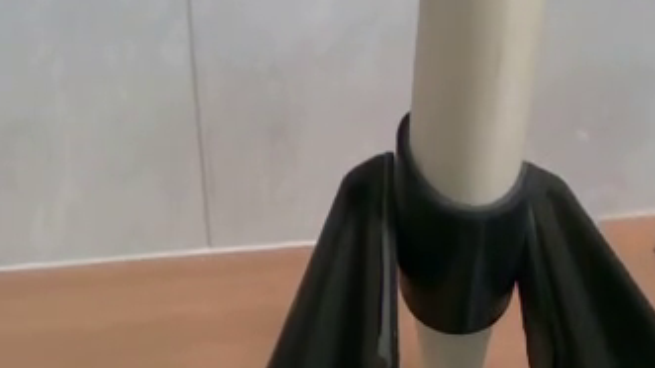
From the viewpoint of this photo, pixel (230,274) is 65 cm away.
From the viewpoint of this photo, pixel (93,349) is 55 cm away.
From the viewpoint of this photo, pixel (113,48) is 59 cm away.
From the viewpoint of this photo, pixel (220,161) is 66 cm away.
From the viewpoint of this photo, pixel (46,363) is 53 cm away.
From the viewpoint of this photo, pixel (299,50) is 62 cm away.
